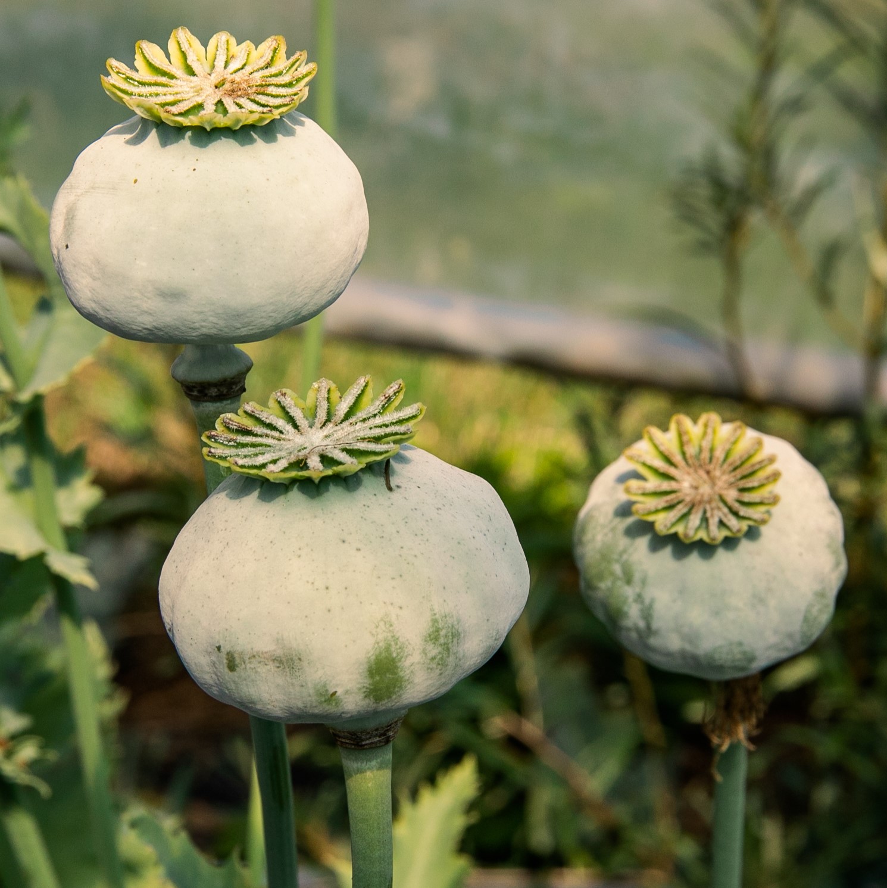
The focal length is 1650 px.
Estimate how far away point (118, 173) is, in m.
0.24
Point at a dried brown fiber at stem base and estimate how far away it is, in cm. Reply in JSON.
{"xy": [736, 712], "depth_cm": 29.1}
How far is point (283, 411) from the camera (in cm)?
23.8
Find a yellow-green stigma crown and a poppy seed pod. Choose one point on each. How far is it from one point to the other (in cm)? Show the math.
Yellow-green stigma crown: pixel (314, 432), depth ≈ 23.6 cm
Poppy seed pod: pixel (339, 564), depth ≈ 22.7 cm
Gap across the image ≈ 1.9 cm
Depth gap = 23.6 − 22.7 = 0.9 cm
Distance = √(gap across the image² + depth gap²) = √(1.9² + 0.9²) = 2.1 cm
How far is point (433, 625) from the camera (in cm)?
23.0
